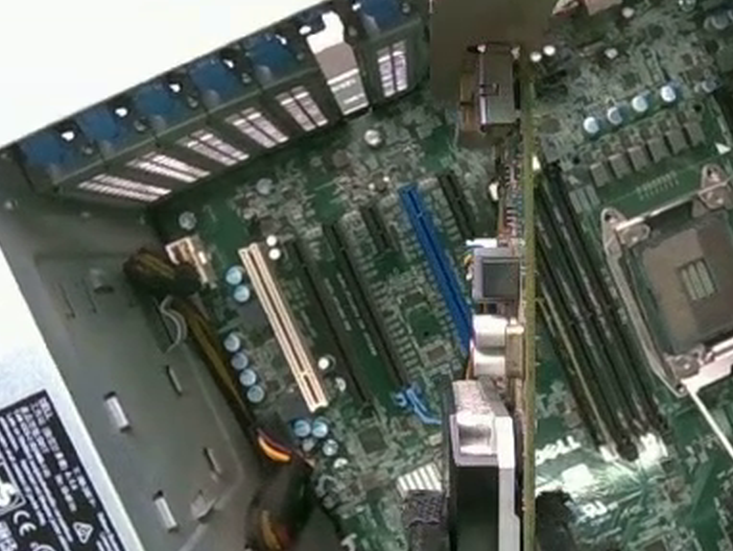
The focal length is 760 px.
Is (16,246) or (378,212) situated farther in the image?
(378,212)

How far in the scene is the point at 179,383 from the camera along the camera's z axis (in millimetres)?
335

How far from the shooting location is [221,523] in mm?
307

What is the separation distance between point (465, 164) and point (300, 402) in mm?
144

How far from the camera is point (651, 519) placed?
0.372 m

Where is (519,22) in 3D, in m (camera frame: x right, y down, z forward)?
(0.028, -0.046, 0.136)

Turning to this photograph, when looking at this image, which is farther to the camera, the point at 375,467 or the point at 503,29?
the point at 375,467

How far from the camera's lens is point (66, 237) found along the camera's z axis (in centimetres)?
28.9

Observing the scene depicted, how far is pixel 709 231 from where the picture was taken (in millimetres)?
364

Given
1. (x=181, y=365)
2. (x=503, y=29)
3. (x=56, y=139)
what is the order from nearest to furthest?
(x=503, y=29)
(x=56, y=139)
(x=181, y=365)

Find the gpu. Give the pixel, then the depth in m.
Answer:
(497, 400), 0.143 m

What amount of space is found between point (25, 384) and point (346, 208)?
0.179m

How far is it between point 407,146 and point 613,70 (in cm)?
10.9

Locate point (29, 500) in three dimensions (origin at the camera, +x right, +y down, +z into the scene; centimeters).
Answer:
(-10.4, 7.0, 24.3)

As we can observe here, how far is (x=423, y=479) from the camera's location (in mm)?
375

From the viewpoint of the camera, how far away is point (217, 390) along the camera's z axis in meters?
0.374

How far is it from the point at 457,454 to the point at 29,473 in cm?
16.7

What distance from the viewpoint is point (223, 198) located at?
38.3cm

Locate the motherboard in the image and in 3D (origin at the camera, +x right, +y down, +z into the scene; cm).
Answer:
[678,110], at (15.6, -8.3, 36.5)
